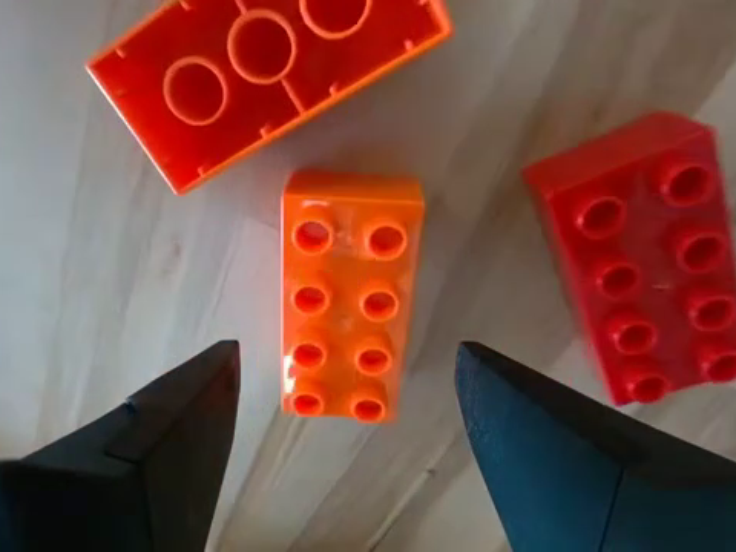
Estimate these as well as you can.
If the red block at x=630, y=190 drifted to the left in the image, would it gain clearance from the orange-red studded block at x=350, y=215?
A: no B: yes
A
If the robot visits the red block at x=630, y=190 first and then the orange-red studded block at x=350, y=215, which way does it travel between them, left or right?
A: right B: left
B
